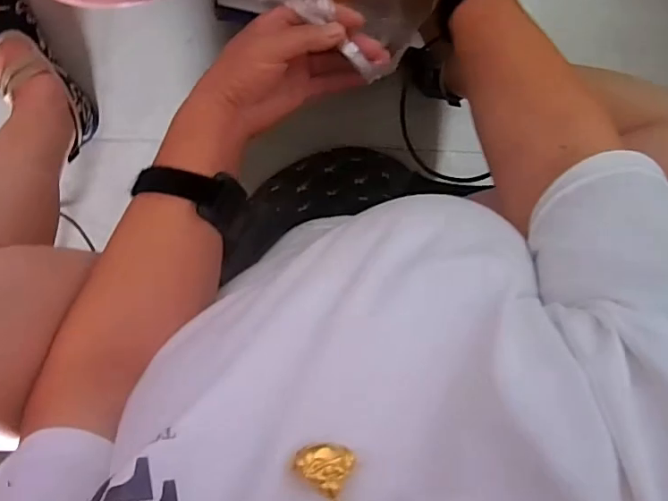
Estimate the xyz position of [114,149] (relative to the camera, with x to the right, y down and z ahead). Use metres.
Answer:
(-0.285, -0.128, 0.667)

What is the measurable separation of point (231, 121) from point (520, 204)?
21.1cm

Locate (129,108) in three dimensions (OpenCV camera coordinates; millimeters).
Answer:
(-258, -177, 645)

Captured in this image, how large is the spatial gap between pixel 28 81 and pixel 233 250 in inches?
12.68

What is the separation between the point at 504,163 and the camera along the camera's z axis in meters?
0.360

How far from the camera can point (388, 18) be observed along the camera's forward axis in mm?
454

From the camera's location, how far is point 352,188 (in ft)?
2.238

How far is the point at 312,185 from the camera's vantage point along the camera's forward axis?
69.1 cm

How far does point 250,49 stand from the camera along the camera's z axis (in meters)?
0.375

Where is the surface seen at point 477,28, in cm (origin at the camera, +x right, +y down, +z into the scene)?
(10.7, -15.5, 36.3)

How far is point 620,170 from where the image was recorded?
27.5cm

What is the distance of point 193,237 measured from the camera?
34.8cm

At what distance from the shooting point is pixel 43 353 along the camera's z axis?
283 mm

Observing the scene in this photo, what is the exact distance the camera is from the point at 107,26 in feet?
1.881

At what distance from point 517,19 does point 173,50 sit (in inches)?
16.90
